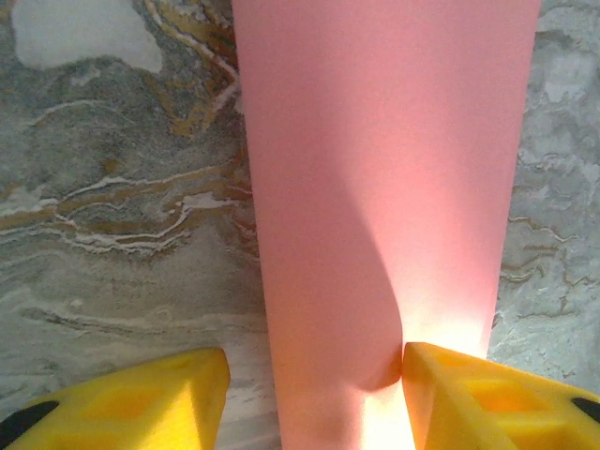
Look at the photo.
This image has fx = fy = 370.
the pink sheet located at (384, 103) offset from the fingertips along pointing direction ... 0.013 meters
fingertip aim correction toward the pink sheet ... right by 0.016 meters and up by 0.061 meters
